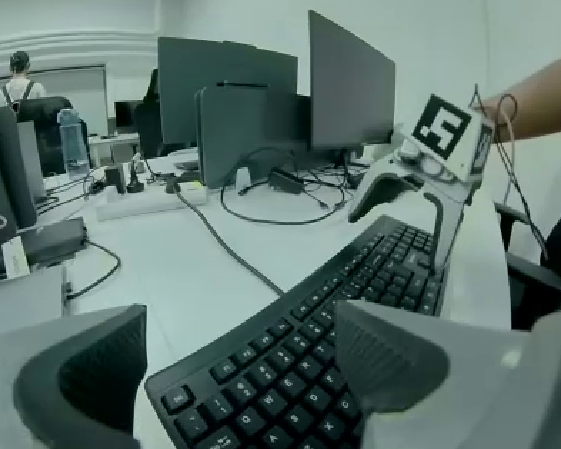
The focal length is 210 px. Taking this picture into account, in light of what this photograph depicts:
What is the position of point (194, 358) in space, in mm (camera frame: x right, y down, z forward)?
(-61, 103, 143)

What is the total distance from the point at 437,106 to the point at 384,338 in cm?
23.9

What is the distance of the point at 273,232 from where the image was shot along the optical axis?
0.373 meters

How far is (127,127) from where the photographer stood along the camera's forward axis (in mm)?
2240

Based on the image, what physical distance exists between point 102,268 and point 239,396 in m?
0.253

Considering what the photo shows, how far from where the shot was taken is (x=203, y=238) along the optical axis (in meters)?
0.338

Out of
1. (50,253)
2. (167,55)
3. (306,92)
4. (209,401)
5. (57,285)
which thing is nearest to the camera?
(209,401)

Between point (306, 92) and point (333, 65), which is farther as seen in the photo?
point (306, 92)

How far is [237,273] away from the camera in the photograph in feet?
0.892

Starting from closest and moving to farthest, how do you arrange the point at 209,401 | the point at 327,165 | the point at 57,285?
the point at 209,401, the point at 57,285, the point at 327,165

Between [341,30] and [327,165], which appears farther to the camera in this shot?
[327,165]

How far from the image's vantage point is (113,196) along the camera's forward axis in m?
0.358

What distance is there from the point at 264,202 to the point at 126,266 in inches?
12.54

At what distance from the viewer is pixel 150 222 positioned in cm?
36.6

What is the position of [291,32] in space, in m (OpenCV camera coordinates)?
(0.134, -1.404, 1.245)

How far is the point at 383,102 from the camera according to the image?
30.15 inches

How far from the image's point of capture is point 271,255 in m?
0.317

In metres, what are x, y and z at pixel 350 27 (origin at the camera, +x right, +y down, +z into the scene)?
(0.473, -1.166, 0.995)

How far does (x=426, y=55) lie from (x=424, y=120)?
1.132 metres

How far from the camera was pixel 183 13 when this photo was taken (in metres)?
2.023

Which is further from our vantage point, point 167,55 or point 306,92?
point 306,92

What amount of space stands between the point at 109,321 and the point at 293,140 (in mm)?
638

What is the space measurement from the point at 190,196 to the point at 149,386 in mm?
376
